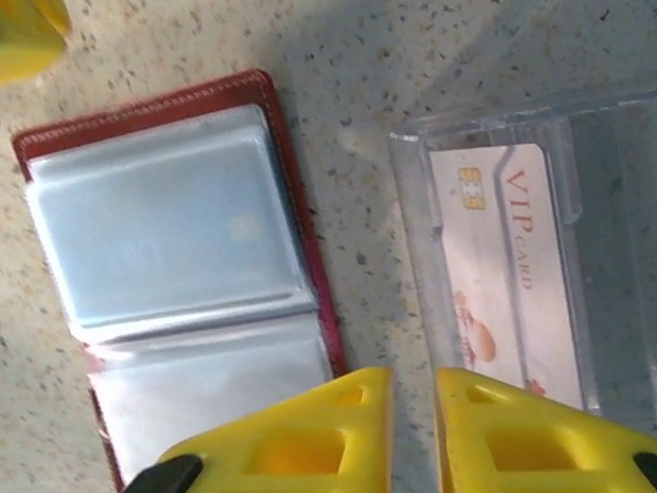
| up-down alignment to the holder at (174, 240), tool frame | down 28 mm |
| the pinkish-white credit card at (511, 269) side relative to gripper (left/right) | right |
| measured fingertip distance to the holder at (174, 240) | 125 mm |
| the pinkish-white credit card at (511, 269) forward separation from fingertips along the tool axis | 54 mm |
